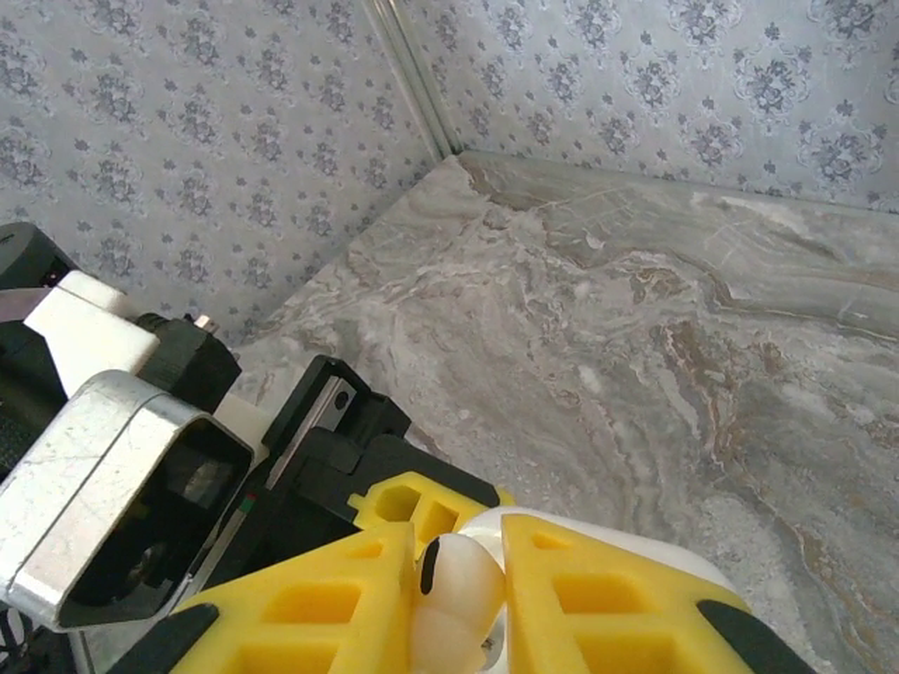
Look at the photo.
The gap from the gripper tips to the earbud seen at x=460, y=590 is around 0.3 in.
